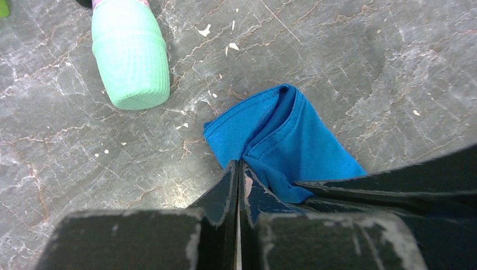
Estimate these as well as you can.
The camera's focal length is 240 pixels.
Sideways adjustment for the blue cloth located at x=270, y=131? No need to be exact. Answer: right 2 centimeters
